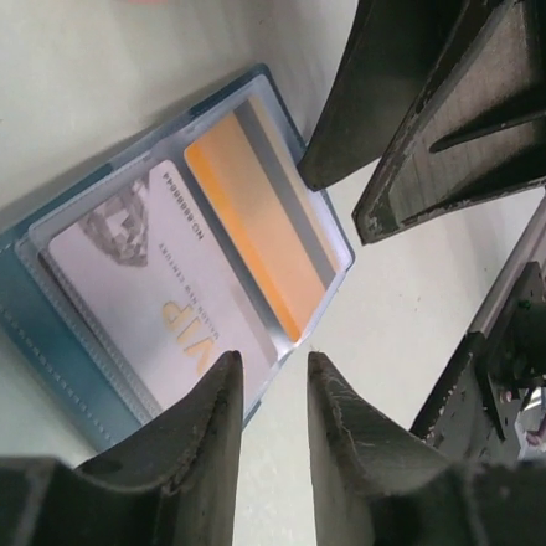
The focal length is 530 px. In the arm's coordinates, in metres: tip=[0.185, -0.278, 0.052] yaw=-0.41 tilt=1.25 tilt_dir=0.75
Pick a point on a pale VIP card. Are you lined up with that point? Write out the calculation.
Pale VIP card: at (148, 290)
Spot straight below the gripper: (185, 368)
Error right in the image ≈ -0.016 m
Error up in the image ≈ 0.022 m
Image right, in the arm's axes = (cos(yaw), sin(yaw)) = (cos(-0.41), sin(-0.41)) = (0.917, -0.399)
Image up, in the arm's axes = (-sin(yaw), cos(yaw)) = (0.399, 0.917)
Move = error right * image right + error up * image up = -0.016 * (0.917, -0.399) + 0.022 * (0.399, 0.917) = (-0.006, 0.027) m
Goal = tip + move = (0.185, -0.278) + (-0.006, 0.027) = (0.179, -0.251) m
Distance to move = sqrt((-0.006)^2 + 0.027^2) = 0.028 m
Lined up (within 0.02 m)? 0.028 >= 0.02, so no
